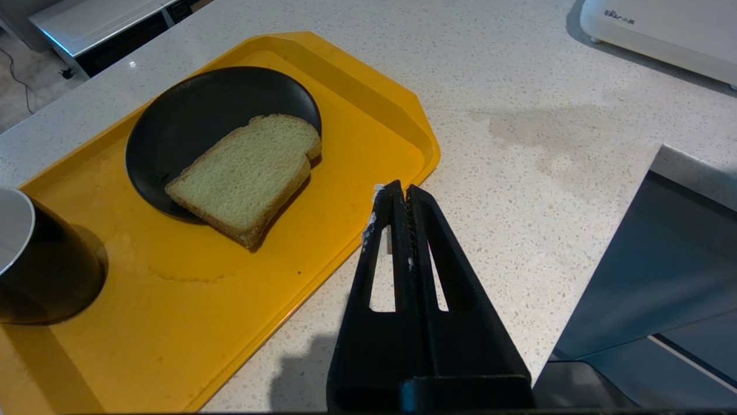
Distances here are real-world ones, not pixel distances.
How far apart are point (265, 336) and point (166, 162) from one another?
21.2 centimetres

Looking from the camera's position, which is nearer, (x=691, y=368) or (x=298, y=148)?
(x=298, y=148)

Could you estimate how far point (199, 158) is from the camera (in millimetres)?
366

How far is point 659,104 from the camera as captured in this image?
0.434 metres

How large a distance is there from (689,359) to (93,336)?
2.961 ft

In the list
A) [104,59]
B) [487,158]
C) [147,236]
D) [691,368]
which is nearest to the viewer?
[147,236]

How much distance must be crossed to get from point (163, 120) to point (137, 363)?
0.247m

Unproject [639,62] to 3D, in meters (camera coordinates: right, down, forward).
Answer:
(0.338, -0.180, 0.469)

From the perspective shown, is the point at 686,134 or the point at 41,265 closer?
the point at 41,265

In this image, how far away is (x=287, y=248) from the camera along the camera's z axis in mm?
351

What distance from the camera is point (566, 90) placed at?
0.448 m

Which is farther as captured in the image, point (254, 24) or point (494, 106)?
point (254, 24)

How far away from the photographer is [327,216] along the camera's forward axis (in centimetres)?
36.7

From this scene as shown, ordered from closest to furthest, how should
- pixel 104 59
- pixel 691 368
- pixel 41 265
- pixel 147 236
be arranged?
pixel 41 265 → pixel 147 236 → pixel 691 368 → pixel 104 59

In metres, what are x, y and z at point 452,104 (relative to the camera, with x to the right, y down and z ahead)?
(0.098, -0.120, 0.440)

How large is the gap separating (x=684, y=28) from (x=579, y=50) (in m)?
0.104

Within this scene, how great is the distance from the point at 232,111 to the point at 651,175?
0.493 meters

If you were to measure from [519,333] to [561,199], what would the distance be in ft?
0.474

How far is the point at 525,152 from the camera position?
404 millimetres

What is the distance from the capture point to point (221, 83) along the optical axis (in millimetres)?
436

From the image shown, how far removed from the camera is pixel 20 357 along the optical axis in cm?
28.3

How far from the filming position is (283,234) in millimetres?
358

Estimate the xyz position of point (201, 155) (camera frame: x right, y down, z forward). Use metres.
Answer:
(-0.172, -0.054, 0.392)
